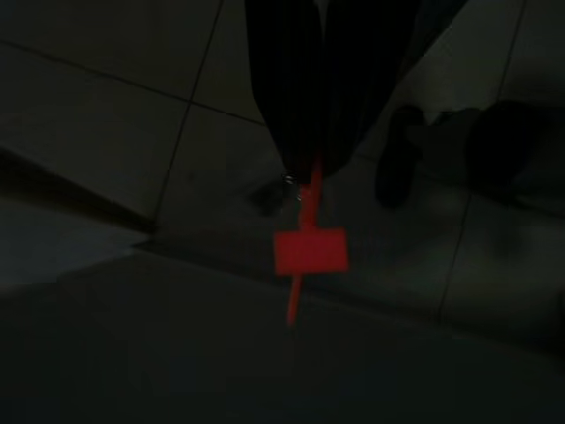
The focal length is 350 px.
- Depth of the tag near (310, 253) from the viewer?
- 11.4 centimetres
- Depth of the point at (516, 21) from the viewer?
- 67.7 centimetres
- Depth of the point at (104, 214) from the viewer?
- 50.8 centimetres
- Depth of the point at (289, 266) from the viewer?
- 11.5 centimetres
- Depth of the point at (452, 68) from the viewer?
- 66.5 centimetres
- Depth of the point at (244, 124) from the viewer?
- 66.0 centimetres
